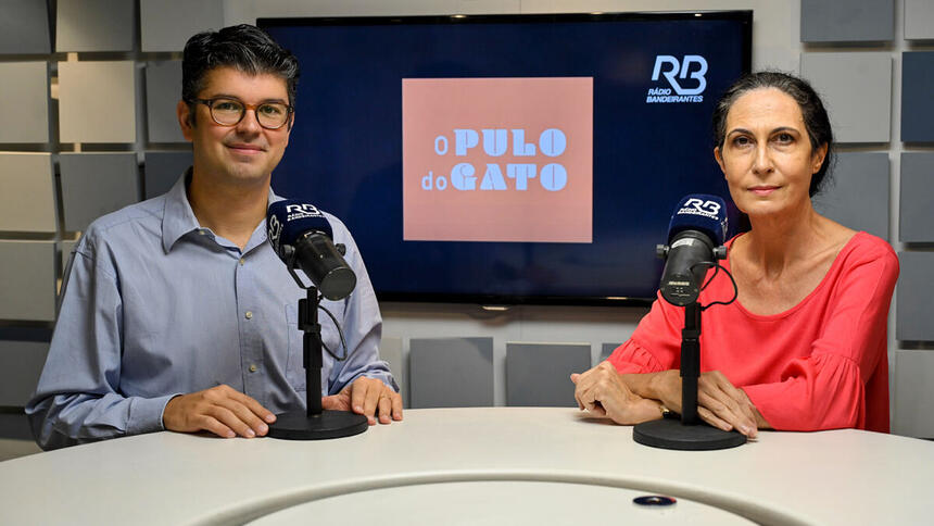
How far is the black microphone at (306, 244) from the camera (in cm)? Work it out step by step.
Edge pixels: (278, 200), (341, 300)
True size parallel to the image plane ≈ 21.9 cm
Size in pixels = √((341 − 278)² + (300 − 200)²) = 118 px
Focal length ≈ 870 px
Depth = focal length × true size ÷ size in pixels = 870 × 21.9 ÷ 118 = 161.5 cm
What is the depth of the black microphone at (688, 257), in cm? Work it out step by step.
Edge pixels: (716, 196), (670, 304)
True size parallel to the image plane ≈ 21.3 cm
Size in pixels = √((716 − 670)² + (304 − 196)²) = 117 px
Depth = focal length × true size ÷ size in pixels = 870 × 21.3 ÷ 117 = 158.4 cm
